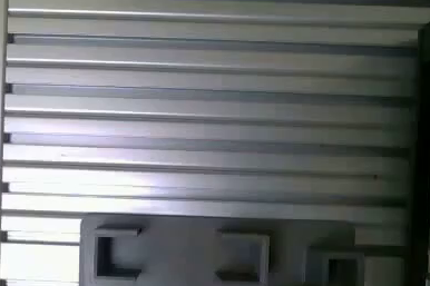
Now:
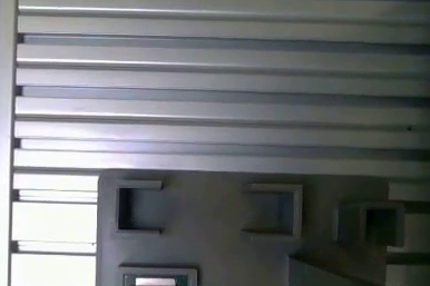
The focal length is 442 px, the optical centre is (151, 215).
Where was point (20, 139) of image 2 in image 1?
[8, 183]
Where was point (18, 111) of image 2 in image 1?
[6, 158]
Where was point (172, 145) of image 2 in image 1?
[151, 190]
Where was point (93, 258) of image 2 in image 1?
out of view
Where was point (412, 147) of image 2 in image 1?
[378, 194]
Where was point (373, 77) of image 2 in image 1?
[342, 128]
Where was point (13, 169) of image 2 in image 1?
[1, 212]
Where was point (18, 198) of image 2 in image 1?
[6, 239]
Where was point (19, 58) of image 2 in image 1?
[7, 107]
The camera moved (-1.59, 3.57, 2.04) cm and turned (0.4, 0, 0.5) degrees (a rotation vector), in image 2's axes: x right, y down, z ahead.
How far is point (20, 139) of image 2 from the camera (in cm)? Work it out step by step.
Same point in image 1: (8, 183)
Lens distortion: small
With the camera's turn undone = (8, 183) rotated by (-0.4, 0, -0.5) degrees = (8, 187)
Shift in y = 187 − 139 = 48 px
Pixels from centre = 187 − 215 = -28 px
Depth = (focal length × move down − pixels from centre × move ahead) / shift = (442 × 3.57 − (-28) × 2.04) / 48 = (1577.94 − (-57.12)) / 48 = 1635.06 / 48 = 34.1 cm
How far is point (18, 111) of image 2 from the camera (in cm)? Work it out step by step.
Same point in image 1: (6, 158)
Lens distortion: small
With the camera's turn undone = (6, 158) rotated by (-0.4, 0, -0.5) degrees = (6, 162)
Shift in y = 162 − 111 = 51 px
Pixels from centre = 162 − 215 = -53 px
Depth = (focal length × move down − pixels from centre × move ahead) / shift = (442 × 3.57 − (-53) × 2.04) / 51 = (1577.94 − (-108.12)) / 51 = 1686.06 / 51 = 33.1 cm
